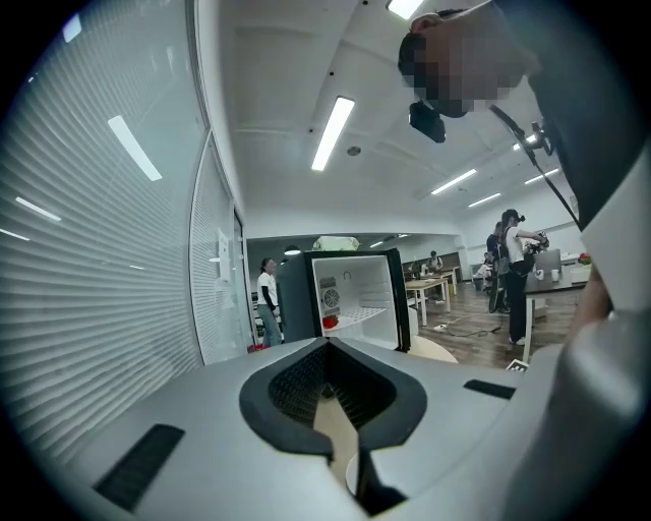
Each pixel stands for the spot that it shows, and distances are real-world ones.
> Compute the norm of the vector from the spot at pixel (394, 272) to the spot at pixel (244, 237).
287 cm or so.
> Which has the lower depth value, the spot at pixel (201, 308) or the spot at pixel (410, 150)?
The spot at pixel (201, 308), it seems.
> The spot at pixel (371, 296) or the spot at pixel (244, 237): which one is farther away from the camera?
I think the spot at pixel (244, 237).
> Any idea how far the spot at pixel (410, 150) is from the spot at pixel (310, 180)?
Roughly 247 cm in a straight line.
